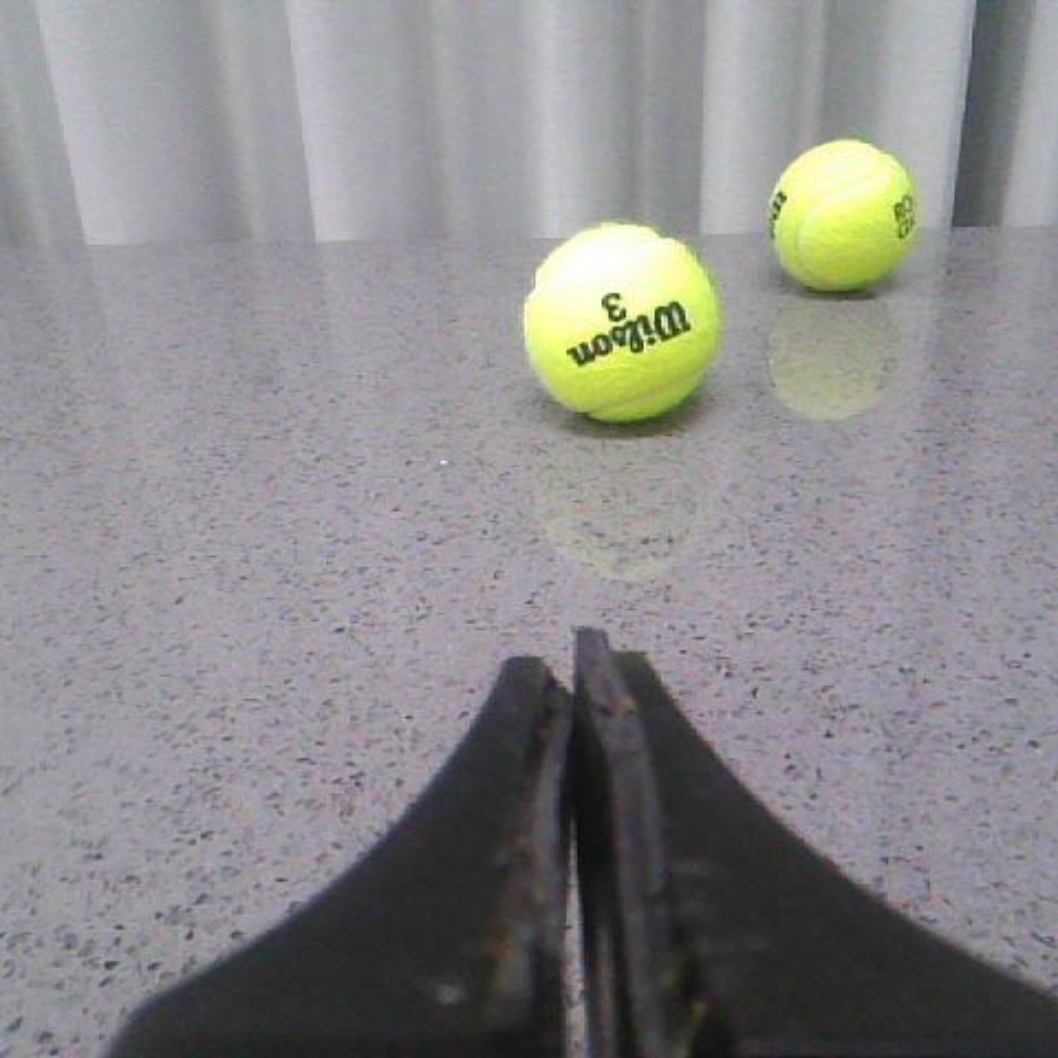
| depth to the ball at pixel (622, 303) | 35cm |
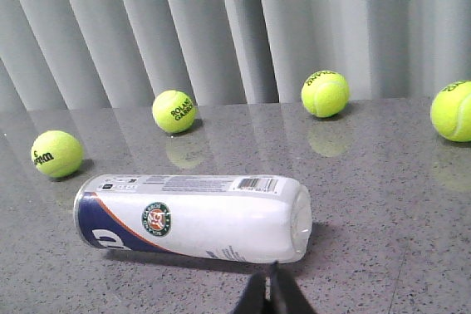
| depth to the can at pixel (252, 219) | 31cm |
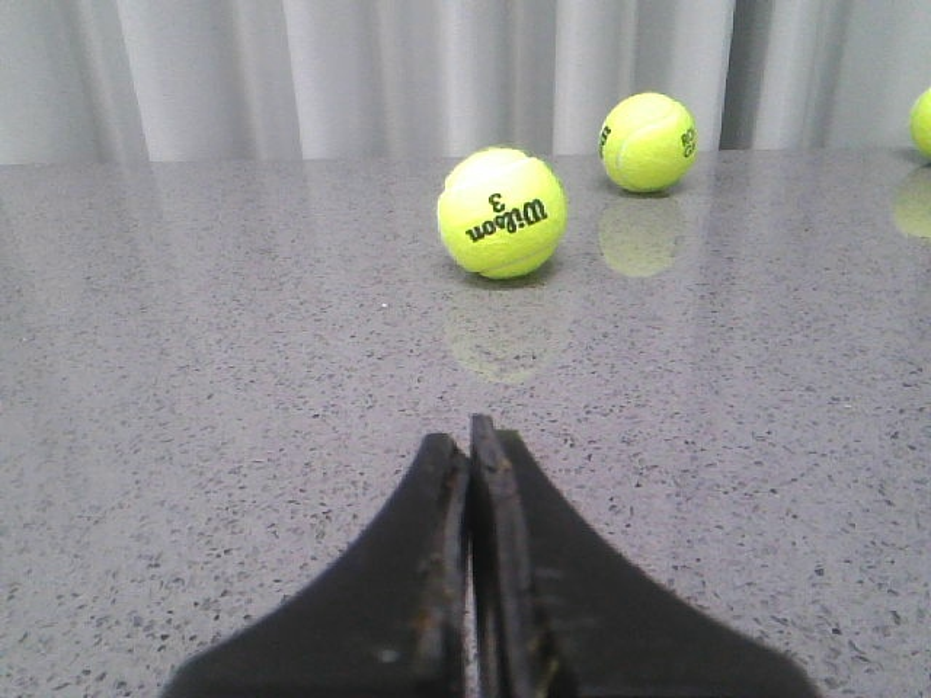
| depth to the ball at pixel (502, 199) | 36cm |
